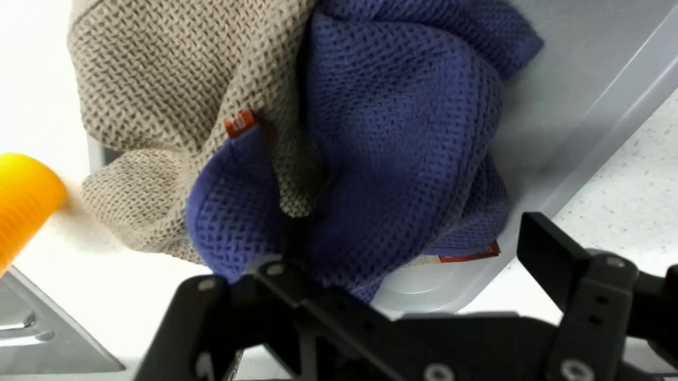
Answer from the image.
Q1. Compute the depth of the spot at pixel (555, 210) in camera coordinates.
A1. I'd say 24.5 cm.

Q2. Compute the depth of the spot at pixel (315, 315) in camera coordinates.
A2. I'd say 8.9 cm.

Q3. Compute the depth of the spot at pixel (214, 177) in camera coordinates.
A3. I'd say 16.2 cm.

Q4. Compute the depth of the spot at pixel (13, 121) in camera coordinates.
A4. I'd say 27.6 cm.

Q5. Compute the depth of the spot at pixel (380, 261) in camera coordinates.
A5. I'd say 16.0 cm.

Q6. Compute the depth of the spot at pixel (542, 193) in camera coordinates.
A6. I'd say 24.7 cm.

